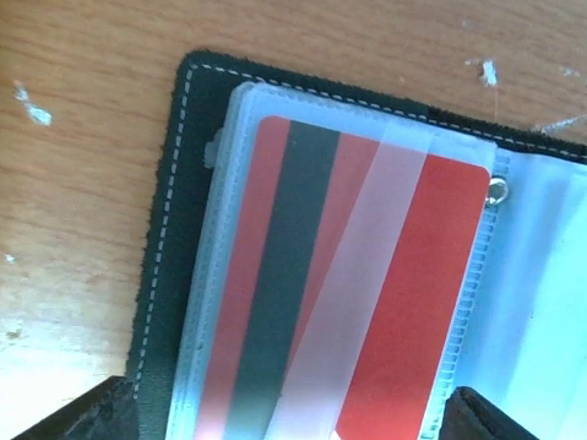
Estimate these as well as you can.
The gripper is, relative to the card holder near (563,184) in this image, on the left.
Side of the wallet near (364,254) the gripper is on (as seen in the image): left
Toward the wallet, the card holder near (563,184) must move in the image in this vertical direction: down.
